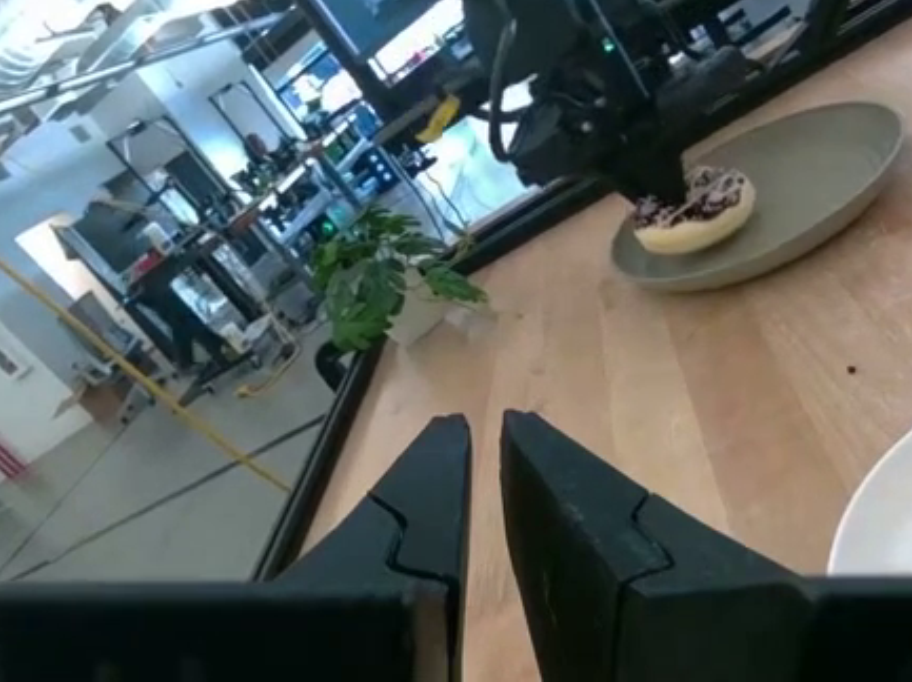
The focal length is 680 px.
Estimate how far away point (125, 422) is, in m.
4.35
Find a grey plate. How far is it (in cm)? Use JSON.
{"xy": [814, 158], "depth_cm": 45.3}
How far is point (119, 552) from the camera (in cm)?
286.1
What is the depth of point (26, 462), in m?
4.40
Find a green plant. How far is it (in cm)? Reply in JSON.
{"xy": [369, 257], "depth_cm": 64.3}
